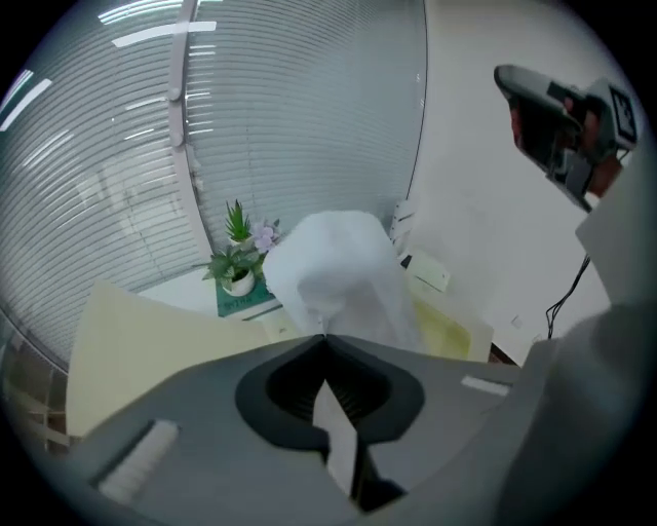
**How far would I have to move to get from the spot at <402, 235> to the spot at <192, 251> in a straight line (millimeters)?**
That's roughly 1149 mm.

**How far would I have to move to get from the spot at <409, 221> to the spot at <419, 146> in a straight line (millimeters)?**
That's roughly 478 mm.

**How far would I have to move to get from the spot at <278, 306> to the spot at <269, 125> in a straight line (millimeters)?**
That's roughly 463 mm.

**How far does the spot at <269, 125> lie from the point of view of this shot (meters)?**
The depth is 0.321 m.

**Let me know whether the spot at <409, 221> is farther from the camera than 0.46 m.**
yes

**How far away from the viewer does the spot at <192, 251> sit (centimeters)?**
I'd estimate 37.7 cm.

